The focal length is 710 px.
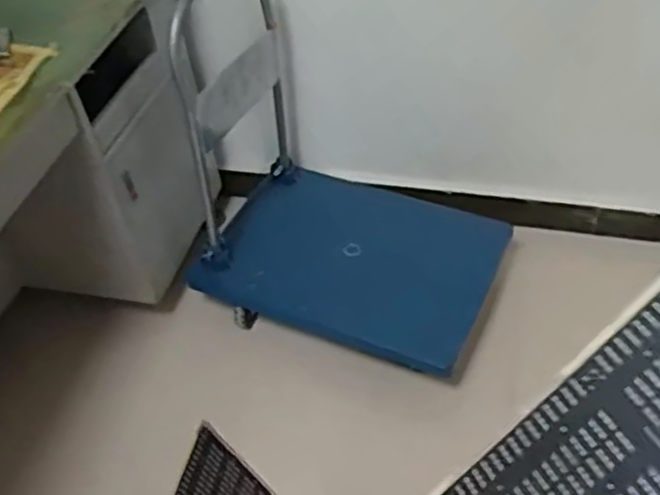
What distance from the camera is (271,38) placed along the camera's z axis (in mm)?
1394

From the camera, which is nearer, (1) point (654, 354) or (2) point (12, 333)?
(1) point (654, 354)

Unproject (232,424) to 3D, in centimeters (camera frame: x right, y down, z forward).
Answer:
(-21.0, 38.3, 157.5)

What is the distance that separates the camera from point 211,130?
1416mm

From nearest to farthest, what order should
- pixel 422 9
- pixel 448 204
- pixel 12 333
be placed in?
pixel 422 9 → pixel 12 333 → pixel 448 204

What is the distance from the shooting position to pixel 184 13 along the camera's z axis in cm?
127.4

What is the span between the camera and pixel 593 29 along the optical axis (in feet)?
4.791

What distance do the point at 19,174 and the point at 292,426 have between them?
2.593 feet

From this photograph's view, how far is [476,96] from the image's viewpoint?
5.153 ft

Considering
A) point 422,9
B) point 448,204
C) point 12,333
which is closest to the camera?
point 422,9

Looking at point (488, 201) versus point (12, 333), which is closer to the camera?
point (12, 333)

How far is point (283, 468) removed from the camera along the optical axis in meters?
1.533

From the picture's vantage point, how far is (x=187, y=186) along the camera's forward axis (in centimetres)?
152.2

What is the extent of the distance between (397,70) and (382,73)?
33 mm

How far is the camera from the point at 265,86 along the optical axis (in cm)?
146.0

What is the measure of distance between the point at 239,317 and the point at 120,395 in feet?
0.996

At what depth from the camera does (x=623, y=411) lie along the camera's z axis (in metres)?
0.338

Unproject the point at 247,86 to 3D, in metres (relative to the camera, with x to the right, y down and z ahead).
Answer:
(-0.162, -0.318, 1.413)

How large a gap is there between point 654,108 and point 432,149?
537 millimetres

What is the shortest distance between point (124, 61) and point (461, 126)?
75.3 cm

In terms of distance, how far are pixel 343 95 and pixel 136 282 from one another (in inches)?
23.49

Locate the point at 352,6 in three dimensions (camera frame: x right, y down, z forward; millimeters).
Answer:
(42, -441, 1298)

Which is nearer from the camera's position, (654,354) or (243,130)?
(654,354)
